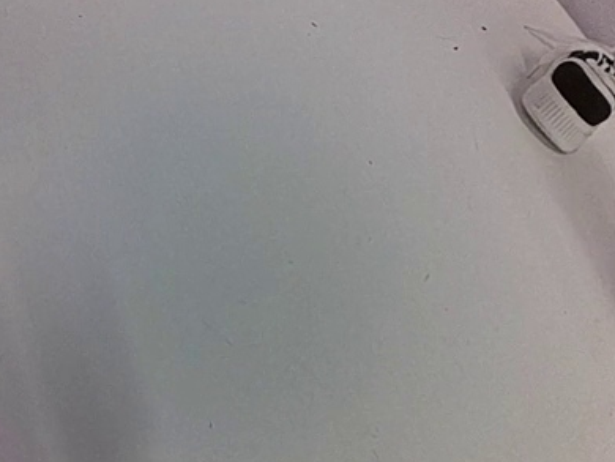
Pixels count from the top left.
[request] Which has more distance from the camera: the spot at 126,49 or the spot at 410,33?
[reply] the spot at 410,33
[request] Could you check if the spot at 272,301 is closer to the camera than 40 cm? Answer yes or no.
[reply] yes
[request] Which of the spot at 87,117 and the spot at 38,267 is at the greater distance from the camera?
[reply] the spot at 87,117
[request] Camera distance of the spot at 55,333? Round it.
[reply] 24 cm
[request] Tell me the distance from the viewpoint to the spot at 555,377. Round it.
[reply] 35 cm
